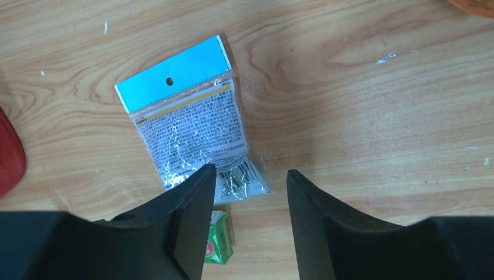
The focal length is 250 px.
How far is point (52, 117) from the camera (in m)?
0.186
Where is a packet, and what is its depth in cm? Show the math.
Location: (179, 96)
Edges: (166, 59), (231, 201)
Size in the image = sqrt((231 - 166)**2 + (201 - 59)**2) = 156 px
Physical size ~ 9.7 cm
Distance from the camera = focal length * physical size / size in the image = 250 * 9.7 / 156 = 15.5 cm
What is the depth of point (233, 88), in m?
0.147
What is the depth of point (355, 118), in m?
0.139
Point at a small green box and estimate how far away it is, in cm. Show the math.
Location: (218, 247)
Edges: (217, 263), (224, 212)
Size in the image = sqrt((224 - 217)**2 + (263 - 212)**2) = 51 px
Physical size ~ 3.4 cm
Distance from the camera = focal length * physical size / size in the image = 250 * 3.4 / 51 = 16.7 cm
